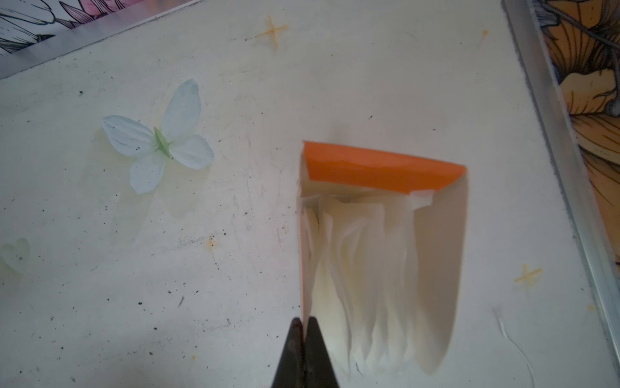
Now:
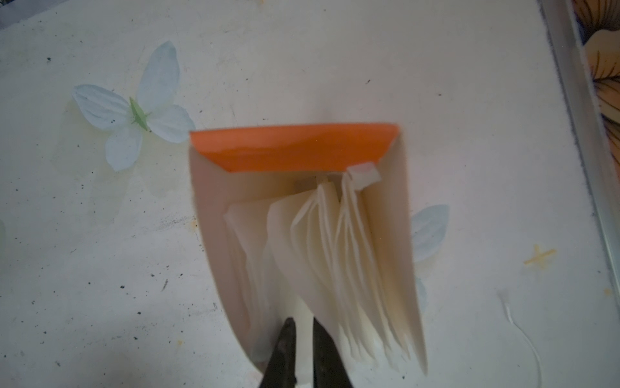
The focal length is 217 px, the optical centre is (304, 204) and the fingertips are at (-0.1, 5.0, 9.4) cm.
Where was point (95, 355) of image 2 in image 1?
[110, 370]
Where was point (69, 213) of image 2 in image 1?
[92, 233]
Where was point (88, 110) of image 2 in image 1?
[115, 138]
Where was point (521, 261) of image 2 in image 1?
[512, 279]
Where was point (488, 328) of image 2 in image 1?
[484, 342]
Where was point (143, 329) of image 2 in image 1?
[158, 344]
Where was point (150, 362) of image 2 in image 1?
[164, 377]
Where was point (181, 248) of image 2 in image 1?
[197, 266]
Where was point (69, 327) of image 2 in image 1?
[86, 342]
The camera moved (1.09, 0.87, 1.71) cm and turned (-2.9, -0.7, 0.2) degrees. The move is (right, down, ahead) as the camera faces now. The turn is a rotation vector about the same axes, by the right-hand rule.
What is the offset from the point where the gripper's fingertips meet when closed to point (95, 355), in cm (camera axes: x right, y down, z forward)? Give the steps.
Match in image 1: (110, 370)
Lens distortion: small
With the camera's turn undone = (110, 370) rotated by (2.9, 0.7, -0.2) degrees = (122, 352)
Parallax in x = 122 − 95 = 27 px
Pixels from centre = 122 − 304 = -182 px
Depth = (focal length × move right − pixels from centre × move ahead) / parallax = (217 × 1.09 − (-182) × 1.71) / 27 = (236.53 − (-311.22)) / 27 = 547.75 / 27 = 20.3 cm
Right of the camera ≈ -19.6 cm
Down from the camera ≈ 13.1 cm
Offset = (right, down, depth) − fingertips = (-19.6, 13.1, 20.3) − (-0.1, 5.0, 9.4) = (-19.5, 8.1, 10.9) cm
Would the fingertips close on that exact spot? no
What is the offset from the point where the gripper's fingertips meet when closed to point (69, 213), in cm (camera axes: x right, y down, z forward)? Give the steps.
Match in image 1: (92, 233)
Lens distortion: small
With the camera's turn undone = (92, 233) rotated by (2.9, 0.7, -0.2) degrees = (98, 222)
Parallax in x = 98 − 69 = 29 px
Pixels from centre = 98 − 304 = -206 px
Depth = (focal length × move right − pixels from centre × move ahead) / parallax = (217 × 1.09 − (-206) × 1.71) / 29 = (236.53 − (-352.26)) / 29 = 588.79 / 29 = 20.3 cm
Right of the camera = (x − centre x) × depth / focal length = (69 − 304) × 20.3 / 217 = -22.0 cm
Down from the camera = (y − centre y) × depth / focal length = (213 − 204) × 20.3 / 217 = 0.8 cm
Offset = (right, down, depth) − fingertips = (-22.0, 0.8, 20.3) − (-0.1, 5.0, 9.4) = (-21.9, -4.2, 10.9) cm
Would the fingertips close on that exact spot? no
